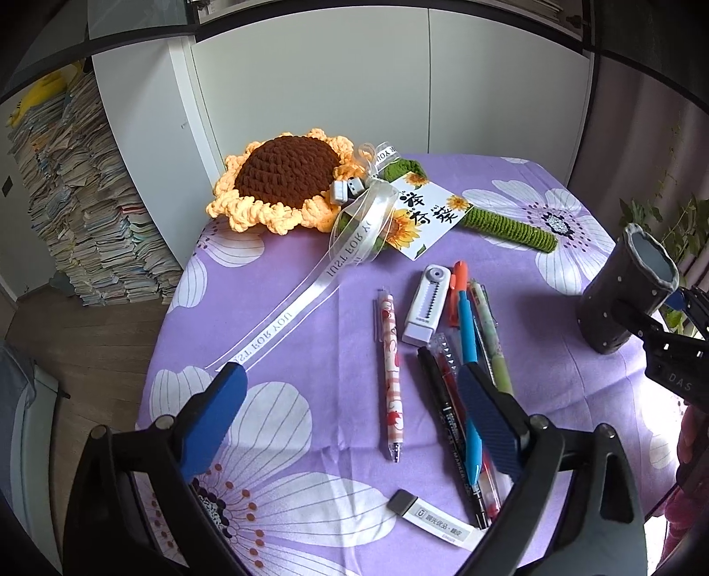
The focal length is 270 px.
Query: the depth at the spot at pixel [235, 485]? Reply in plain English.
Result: The estimated depth of the spot at pixel [235, 485] from the camera is 134 mm.
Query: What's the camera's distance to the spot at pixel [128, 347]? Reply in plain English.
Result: In this image, the depth of the spot at pixel [128, 347] is roughly 818 mm.
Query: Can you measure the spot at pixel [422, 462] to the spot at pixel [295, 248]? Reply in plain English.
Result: The estimated distance from the spot at pixel [295, 248] to the spot at pixel [422, 462] is 229 mm.
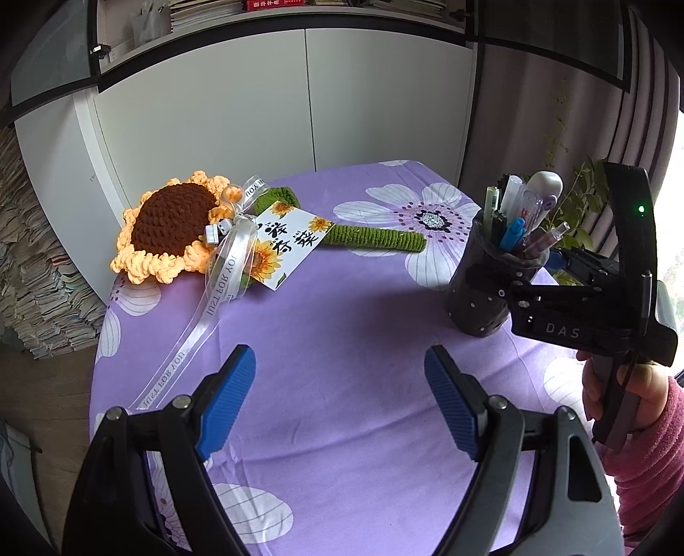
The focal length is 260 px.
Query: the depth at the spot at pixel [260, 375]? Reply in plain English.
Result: The estimated depth of the spot at pixel [260, 375] from the camera is 203 mm.
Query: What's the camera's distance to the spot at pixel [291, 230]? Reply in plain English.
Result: In this image, the depth of the spot at pixel [291, 230] is roughly 287 mm.
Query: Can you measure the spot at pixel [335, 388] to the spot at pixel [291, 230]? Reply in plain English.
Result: The estimated distance from the spot at pixel [291, 230] to the spot at pixel [335, 388] is 176 mm.
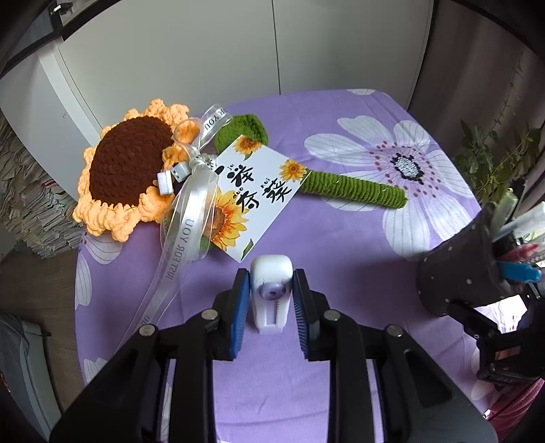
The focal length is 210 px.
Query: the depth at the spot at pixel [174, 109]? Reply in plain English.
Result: The estimated depth of the spot at pixel [174, 109] from the camera is 225 mm.
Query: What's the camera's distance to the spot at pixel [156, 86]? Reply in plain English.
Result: In this image, the depth of the spot at pixel [156, 86] is roughly 376 mm.
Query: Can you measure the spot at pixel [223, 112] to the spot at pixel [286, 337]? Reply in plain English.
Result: The estimated distance from the spot at pixel [286, 337] to the spot at pixel [223, 112] is 238 mm.
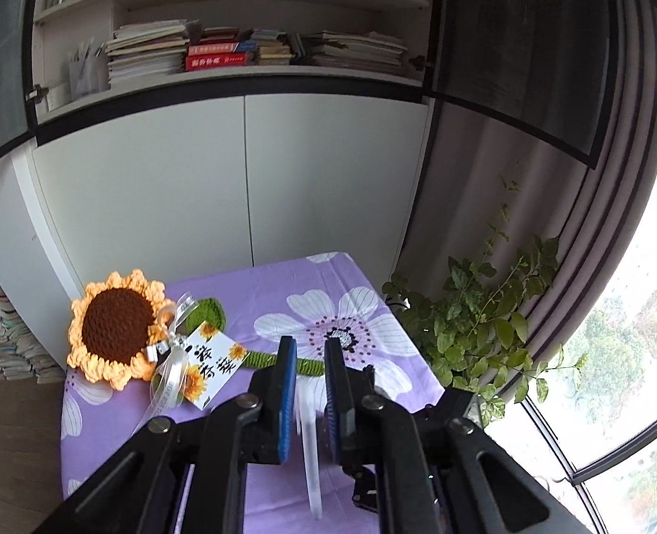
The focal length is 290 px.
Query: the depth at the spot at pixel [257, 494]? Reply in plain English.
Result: The estimated depth of the spot at pixel [257, 494] from the camera is 249 mm.
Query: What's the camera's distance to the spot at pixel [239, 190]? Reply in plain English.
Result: In this image, the depth of the spot at pixel [239, 190] is roughly 653 mm.
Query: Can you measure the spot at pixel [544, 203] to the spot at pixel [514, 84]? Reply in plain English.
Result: The estimated distance from the spot at pixel [514, 84] to the spot at pixel [544, 203] is 294 mm.
